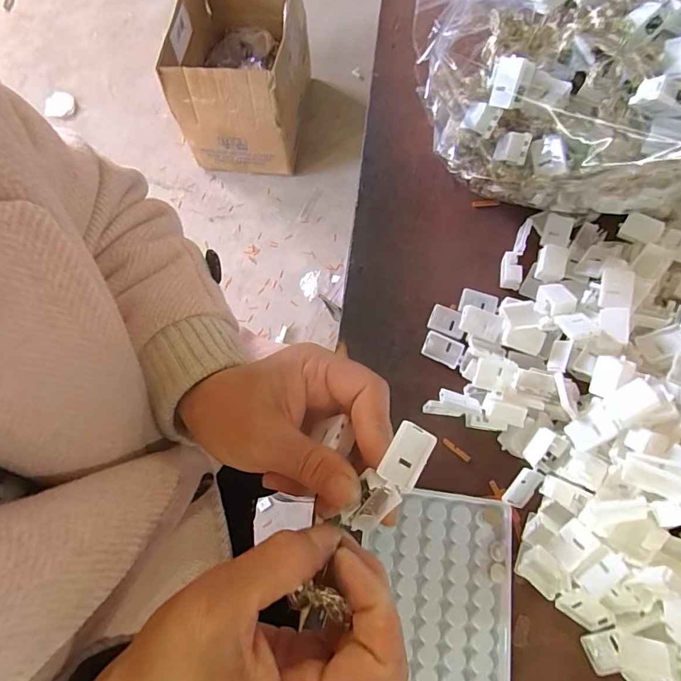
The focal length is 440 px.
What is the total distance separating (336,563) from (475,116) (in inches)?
10.95

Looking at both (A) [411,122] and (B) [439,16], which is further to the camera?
(A) [411,122]

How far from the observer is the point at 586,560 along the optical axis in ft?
0.84

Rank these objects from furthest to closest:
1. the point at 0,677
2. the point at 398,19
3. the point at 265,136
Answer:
the point at 265,136 → the point at 398,19 → the point at 0,677

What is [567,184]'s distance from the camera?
276 mm

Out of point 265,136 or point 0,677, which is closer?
point 0,677

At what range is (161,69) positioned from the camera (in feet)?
3.16

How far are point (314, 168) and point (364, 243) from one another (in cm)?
101.7

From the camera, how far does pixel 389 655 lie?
15.6 cm

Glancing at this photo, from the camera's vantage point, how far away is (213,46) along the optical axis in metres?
1.22

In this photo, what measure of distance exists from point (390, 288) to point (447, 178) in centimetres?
11.4

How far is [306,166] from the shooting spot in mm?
1276

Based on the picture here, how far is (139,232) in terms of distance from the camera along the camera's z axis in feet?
1.01

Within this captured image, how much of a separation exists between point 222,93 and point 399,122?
2.563 ft

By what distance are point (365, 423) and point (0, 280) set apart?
16.6cm

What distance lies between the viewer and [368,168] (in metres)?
0.38

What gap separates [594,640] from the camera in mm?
264

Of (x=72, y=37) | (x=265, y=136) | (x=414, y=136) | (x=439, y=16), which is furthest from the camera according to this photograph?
(x=72, y=37)

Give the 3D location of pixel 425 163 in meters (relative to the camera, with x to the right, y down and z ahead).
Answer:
(0.074, -0.153, 0.379)

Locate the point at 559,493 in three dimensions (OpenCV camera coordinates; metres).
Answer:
(0.134, 0.094, 0.270)

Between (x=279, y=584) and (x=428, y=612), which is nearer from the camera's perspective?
(x=279, y=584)

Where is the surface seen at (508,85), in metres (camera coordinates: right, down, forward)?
(0.104, -0.157, 0.270)

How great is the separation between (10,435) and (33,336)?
4.2cm
